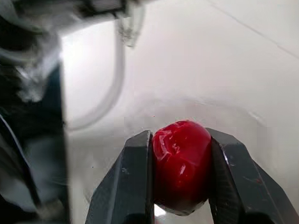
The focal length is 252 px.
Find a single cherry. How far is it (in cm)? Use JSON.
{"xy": [182, 164], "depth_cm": 7.5}
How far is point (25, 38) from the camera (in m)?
0.278
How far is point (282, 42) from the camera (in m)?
0.427
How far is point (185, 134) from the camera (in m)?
0.083
